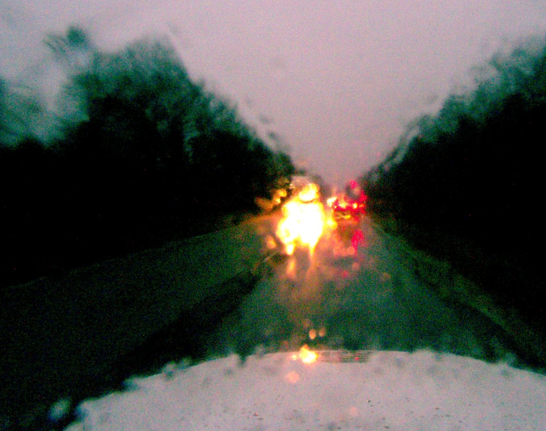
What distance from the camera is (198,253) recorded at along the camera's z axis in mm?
12006

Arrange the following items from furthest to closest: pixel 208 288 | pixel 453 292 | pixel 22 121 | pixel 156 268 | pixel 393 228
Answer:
pixel 393 228
pixel 22 121
pixel 156 268
pixel 208 288
pixel 453 292

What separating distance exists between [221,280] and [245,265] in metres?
1.76

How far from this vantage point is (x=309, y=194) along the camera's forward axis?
1613 inches

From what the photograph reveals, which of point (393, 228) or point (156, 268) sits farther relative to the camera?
point (393, 228)

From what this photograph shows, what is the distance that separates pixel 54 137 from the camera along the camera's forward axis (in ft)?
58.3

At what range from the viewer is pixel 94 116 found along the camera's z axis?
19.4 meters

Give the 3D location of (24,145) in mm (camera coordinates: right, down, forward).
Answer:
(-7862, -2262, 14453)

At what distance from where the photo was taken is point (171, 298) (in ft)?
21.9

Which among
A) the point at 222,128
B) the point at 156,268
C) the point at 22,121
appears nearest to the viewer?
the point at 156,268

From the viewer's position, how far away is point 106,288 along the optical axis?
7.63 m

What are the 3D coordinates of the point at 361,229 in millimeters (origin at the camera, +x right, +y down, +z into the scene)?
(5041, 786, 22796)

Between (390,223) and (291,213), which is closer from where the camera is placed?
(390,223)

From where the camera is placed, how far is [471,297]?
5968 millimetres

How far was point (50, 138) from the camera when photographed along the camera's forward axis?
17720 mm

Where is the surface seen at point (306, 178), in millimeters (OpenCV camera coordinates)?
(3591, -3813, 42417)

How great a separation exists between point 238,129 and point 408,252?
2879 centimetres

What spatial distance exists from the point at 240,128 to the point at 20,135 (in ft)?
78.8

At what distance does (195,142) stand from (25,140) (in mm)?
16446

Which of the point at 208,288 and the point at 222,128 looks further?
the point at 222,128

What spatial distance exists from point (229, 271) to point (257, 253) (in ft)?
8.31

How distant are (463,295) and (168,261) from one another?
7.17 metres

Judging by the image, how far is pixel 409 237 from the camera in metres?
13.3
